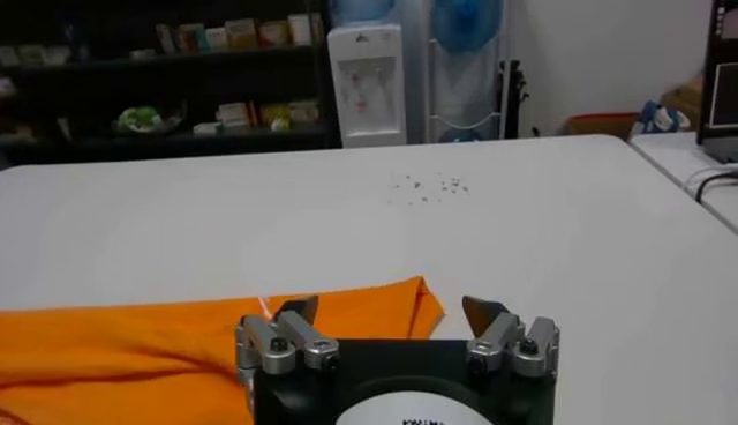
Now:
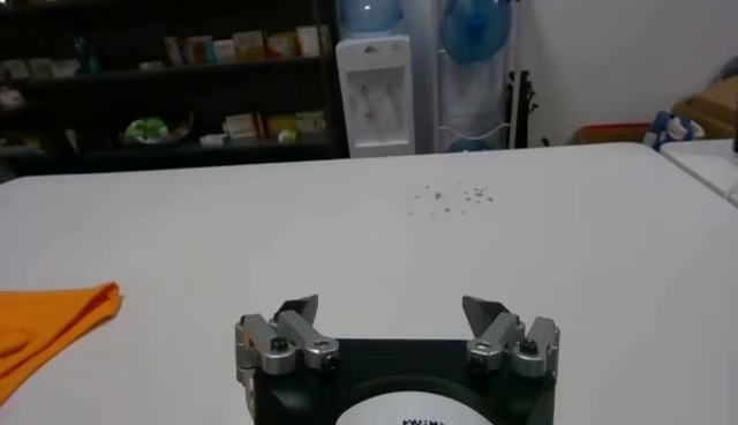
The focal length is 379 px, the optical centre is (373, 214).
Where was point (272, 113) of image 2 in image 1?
[265, 102]
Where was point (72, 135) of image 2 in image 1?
[64, 124]
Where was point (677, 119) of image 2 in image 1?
[664, 109]
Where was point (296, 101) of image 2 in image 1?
[289, 89]
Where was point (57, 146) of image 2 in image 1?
[49, 134]
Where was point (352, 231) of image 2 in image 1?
[335, 219]
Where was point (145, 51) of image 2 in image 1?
[137, 39]
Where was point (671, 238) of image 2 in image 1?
[629, 226]
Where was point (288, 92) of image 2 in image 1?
[281, 81]
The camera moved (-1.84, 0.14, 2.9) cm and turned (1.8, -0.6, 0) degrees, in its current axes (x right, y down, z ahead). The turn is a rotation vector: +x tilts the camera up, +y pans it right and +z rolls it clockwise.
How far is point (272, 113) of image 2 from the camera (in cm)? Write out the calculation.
Match in image 1: (265, 102)
Lens distortion: small
Corrected for the turn = (265, 102) rotated by (-1.8, 0.6, 0) degrees = (270, 115)
Parallax in x = 270 − 272 = -2 px, too small to triangulate
Estimated depth ≈ 199.9 cm
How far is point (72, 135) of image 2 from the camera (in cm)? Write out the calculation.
Match in image 1: (64, 124)
Lens distortion: small
Corrected for the turn = (64, 124) rotated by (-1.8, 0.6, 0) degrees = (73, 137)
Parallax in y = 137 − 135 = 2 px, too small to triangulate
Estimated depth ≈ 198.1 cm
